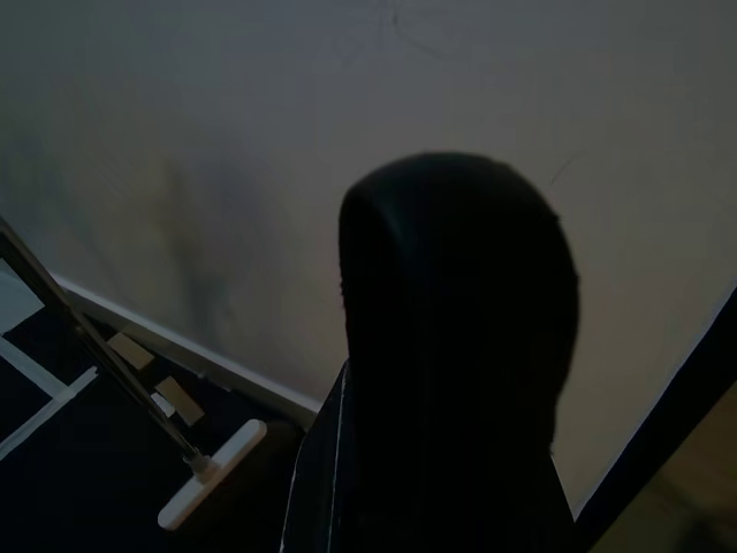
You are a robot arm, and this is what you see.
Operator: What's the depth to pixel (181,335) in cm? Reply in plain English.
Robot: Roughly 76.8 centimeters from the viewpoint.
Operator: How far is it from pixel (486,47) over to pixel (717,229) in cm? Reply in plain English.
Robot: Somewhere around 16.5 centimeters.
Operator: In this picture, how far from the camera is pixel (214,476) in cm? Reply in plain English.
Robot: 62.1 centimeters from the camera.
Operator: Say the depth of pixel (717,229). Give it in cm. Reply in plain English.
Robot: 25.9 centimeters, roughly.
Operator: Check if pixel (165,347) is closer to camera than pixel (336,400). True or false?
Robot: false
